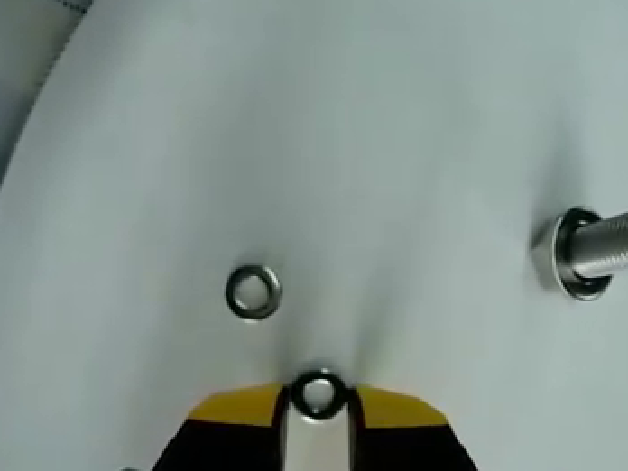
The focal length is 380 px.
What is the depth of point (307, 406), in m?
0.118
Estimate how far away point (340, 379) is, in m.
0.120
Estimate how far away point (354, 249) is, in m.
0.130
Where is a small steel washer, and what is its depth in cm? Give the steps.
Position in the image: (253, 313)
Edge pixels: (226, 293), (280, 293)
Size in the image = 280 - 226 = 54 px
True size ≈ 1.8 cm
Depth = focal length * true size / size in the image = 380 * 1.8 / 54 = 12.7 cm
